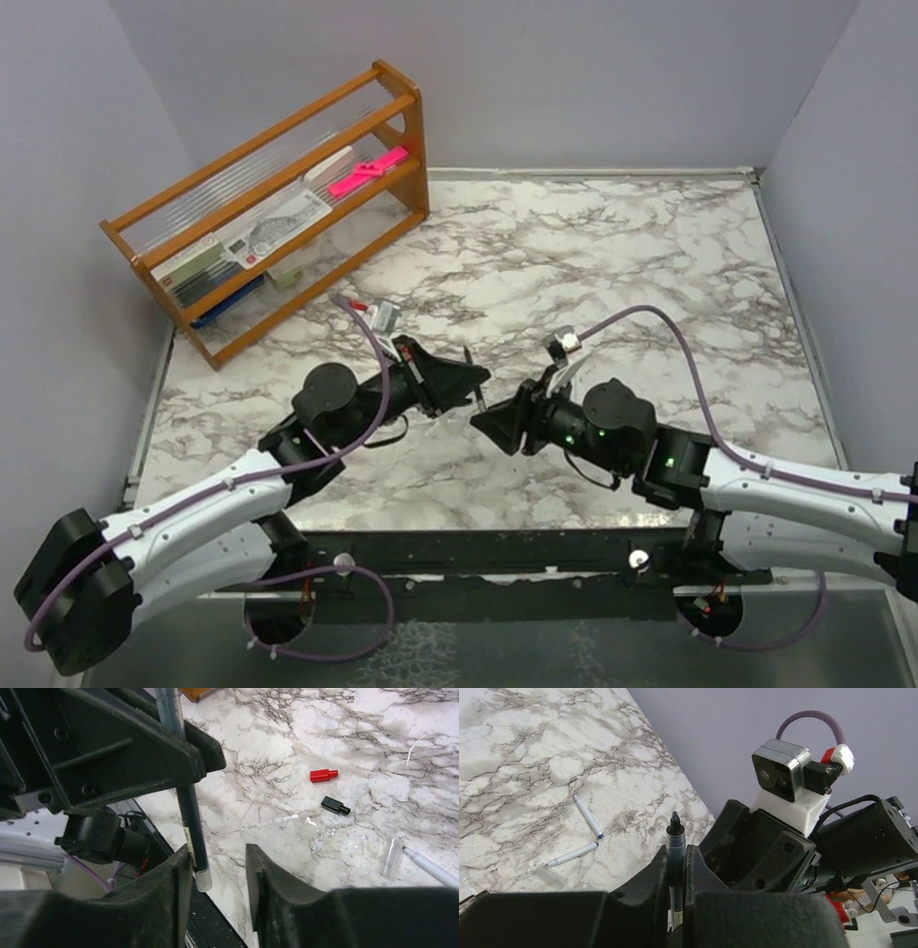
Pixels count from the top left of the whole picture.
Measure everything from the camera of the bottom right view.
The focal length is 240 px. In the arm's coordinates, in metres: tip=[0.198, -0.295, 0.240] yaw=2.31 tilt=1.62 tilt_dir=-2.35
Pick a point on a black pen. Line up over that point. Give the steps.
Black pen: at (675, 842)
Spot straight below the gripper: (530, 934)
Error right in the picture ≈ -0.024 m (as if seen from straight overhead; perspective puts the point's pixel right of the landing spot)
Error up in the picture ≈ -0.020 m (as if seen from straight overhead; perspective puts the point's pixel above the landing spot)
Picture right, in the arm's axes = (cos(yaw), sin(yaw)) = (cos(2.31), sin(2.31)) = (-0.674, 0.739)
Picture up, in the arm's axes = (-sin(yaw), cos(yaw)) = (-0.739, -0.674)
Move = error right × picture right + error up × picture up = -0.024 × (-0.674, 0.739) + (-0.020) × (-0.739, -0.674) = (0.031, -0.004) m
New position = tip + move = (0.198, -0.295) + (0.031, -0.004) = (0.229, -0.299) m
Length of the move = √(0.031² + (-0.004)²) = 0.031 m
Lined up already (within 0.02 m)? 0.031 ≥ 0.02, so no
